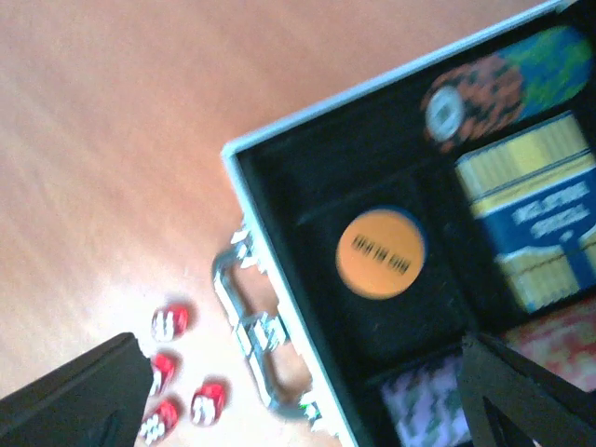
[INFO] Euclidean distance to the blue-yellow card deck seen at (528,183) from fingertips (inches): 6.6
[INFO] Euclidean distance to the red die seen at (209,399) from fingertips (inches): 6.2
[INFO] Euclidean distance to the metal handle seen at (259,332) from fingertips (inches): 4.6
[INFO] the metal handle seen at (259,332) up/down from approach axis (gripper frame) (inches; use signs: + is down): 2.9
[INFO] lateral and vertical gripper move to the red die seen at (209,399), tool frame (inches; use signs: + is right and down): (-2.2, 4.8)
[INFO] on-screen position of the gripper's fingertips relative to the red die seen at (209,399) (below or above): above
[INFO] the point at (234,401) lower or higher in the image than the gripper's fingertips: lower
